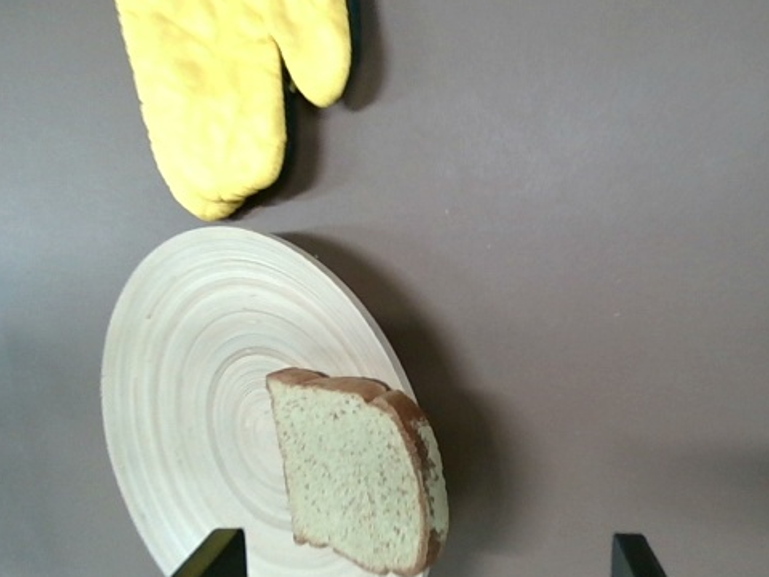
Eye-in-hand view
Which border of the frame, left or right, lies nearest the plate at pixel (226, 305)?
Left

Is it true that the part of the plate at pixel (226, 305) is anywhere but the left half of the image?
No

